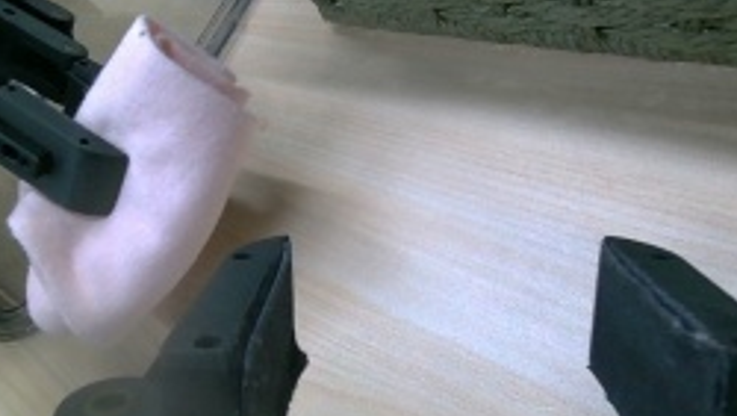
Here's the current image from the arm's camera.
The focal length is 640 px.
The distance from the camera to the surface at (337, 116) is 9 inches.
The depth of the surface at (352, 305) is 7 inches.
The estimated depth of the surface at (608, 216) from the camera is 6 inches.
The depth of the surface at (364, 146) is 8 inches.
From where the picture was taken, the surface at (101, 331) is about 8 inches away.
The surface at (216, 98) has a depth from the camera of 7 inches.
